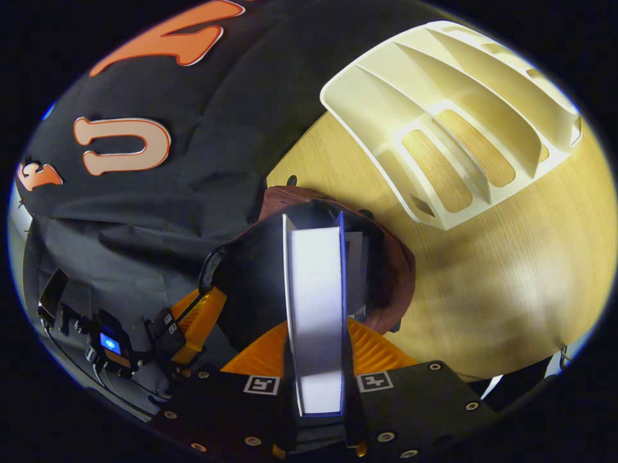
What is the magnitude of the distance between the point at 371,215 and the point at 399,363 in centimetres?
33.5

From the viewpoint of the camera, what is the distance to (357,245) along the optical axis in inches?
13.36

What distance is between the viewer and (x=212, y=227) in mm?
723

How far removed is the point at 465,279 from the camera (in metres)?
0.24

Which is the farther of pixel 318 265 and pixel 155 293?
pixel 155 293

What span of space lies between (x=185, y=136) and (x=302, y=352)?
563 mm

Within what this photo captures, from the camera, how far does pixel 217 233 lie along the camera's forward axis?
73.1 centimetres

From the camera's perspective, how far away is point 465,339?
216 millimetres

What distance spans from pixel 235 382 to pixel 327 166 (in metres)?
0.51

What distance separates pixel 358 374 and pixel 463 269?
10.79 inches

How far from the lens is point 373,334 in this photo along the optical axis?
0.359ft

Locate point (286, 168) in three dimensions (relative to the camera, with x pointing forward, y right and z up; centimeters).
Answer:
(64.4, -7.2, 23.1)

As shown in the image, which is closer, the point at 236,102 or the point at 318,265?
the point at 318,265

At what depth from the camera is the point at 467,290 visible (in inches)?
9.21

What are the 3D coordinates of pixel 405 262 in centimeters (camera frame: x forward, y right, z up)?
(27.8, 14.1, -5.1)

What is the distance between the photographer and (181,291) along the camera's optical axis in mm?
671

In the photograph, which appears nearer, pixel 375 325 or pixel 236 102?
pixel 375 325
